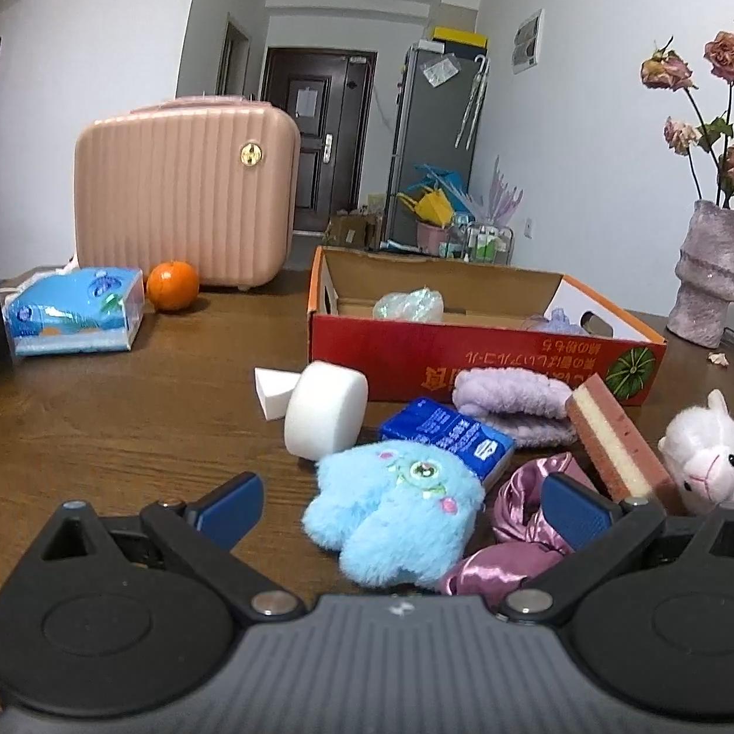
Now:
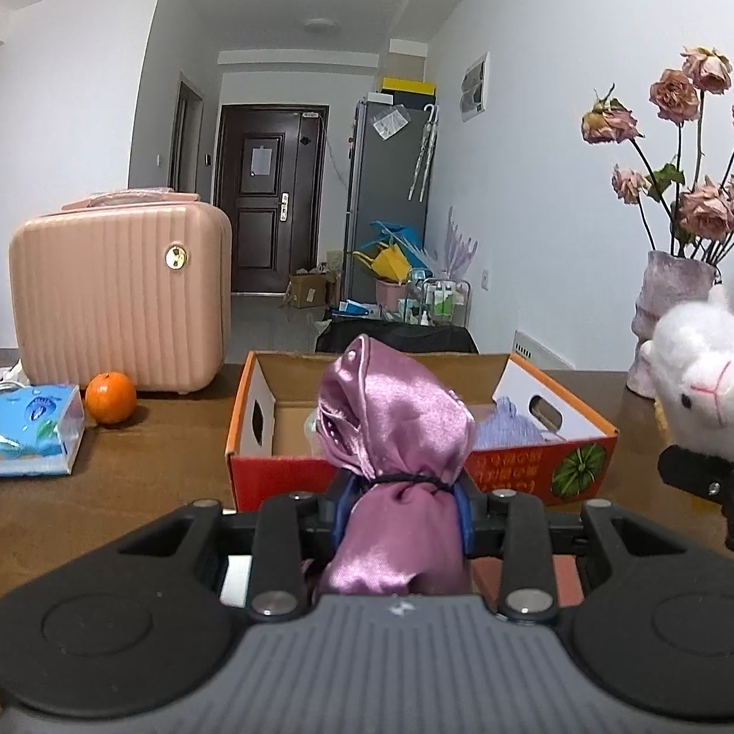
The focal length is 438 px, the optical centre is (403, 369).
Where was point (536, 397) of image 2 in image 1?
[588, 313]
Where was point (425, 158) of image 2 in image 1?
[474, 108]
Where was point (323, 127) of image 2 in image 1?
[370, 73]
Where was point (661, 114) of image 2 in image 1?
[714, 71]
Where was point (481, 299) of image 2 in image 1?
[523, 246]
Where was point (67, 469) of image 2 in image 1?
[127, 345]
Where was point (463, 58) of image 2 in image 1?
[518, 13]
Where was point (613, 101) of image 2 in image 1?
[670, 52]
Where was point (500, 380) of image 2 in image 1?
[553, 296]
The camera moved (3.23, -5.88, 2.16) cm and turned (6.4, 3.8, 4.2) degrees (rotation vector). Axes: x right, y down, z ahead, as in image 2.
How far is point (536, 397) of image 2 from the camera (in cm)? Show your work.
Match in image 1: (588, 313)
Lens distortion: too large to triangulate
Depth by eye ~ 49.6 cm
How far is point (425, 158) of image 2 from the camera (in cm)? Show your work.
Match in image 1: (474, 108)
Lens distortion: too large to triangulate
Depth by eye ~ 285.2 cm
